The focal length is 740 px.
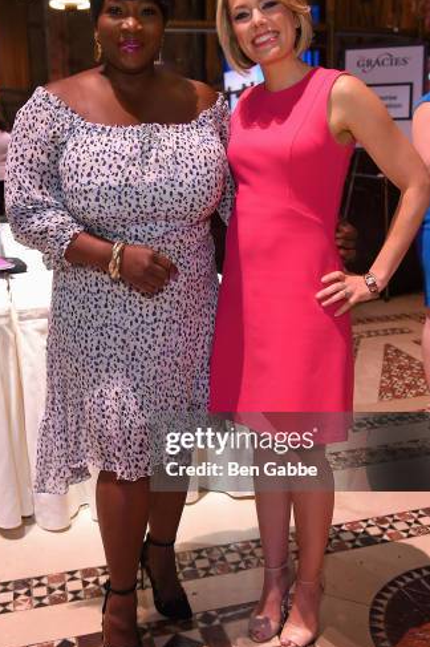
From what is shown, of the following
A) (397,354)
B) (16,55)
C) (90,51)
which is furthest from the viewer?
(16,55)

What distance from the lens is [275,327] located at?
1.73 m

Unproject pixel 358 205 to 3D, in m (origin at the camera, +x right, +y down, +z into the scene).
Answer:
(1.13, -0.93, 5.80)

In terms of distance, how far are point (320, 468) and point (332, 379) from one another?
244 millimetres

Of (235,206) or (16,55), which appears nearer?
(235,206)

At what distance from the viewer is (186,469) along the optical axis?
192 cm

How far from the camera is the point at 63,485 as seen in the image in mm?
1874

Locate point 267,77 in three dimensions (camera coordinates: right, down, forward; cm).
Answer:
(12, -57, 172)

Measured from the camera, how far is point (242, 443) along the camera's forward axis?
204cm

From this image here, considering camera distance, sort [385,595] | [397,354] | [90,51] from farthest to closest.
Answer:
[90,51]
[397,354]
[385,595]

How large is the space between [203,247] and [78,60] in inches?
504

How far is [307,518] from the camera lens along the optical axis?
186 cm

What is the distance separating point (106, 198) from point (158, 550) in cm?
101

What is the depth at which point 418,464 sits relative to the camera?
3.05 meters

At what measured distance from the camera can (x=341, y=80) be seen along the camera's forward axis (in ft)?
5.26

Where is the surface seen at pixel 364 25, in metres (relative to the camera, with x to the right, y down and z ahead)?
(1.59, -3.16, 7.82)

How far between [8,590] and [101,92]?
1.50 m

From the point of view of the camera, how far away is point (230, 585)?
2.23 m

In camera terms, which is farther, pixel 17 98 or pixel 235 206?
pixel 17 98

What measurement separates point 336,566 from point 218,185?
4.23 feet

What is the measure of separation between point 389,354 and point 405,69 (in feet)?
7.55

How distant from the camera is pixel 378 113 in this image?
5.26 feet

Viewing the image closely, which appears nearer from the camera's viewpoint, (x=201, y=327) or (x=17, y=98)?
(x=201, y=327)
